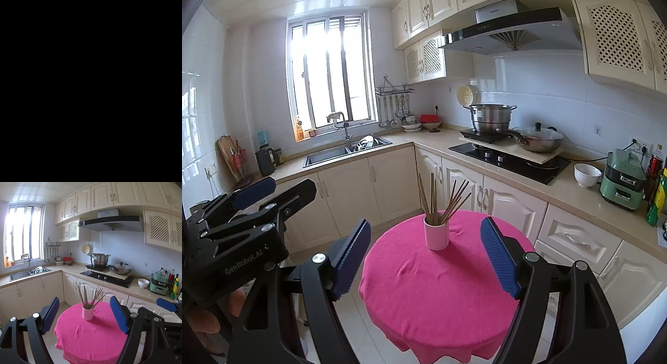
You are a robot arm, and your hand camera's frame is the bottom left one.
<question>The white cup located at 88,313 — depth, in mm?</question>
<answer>That's 530 millimeters.</answer>
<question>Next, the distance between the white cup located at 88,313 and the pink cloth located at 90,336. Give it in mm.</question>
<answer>Roughly 158 millimeters.</answer>
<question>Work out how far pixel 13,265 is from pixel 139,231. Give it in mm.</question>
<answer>Approximately 2269 millimeters.</answer>
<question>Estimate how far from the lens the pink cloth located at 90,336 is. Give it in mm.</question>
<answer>Depth: 416 millimeters.</answer>
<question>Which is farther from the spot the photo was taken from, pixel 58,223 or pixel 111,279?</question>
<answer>My answer is pixel 58,223.</answer>
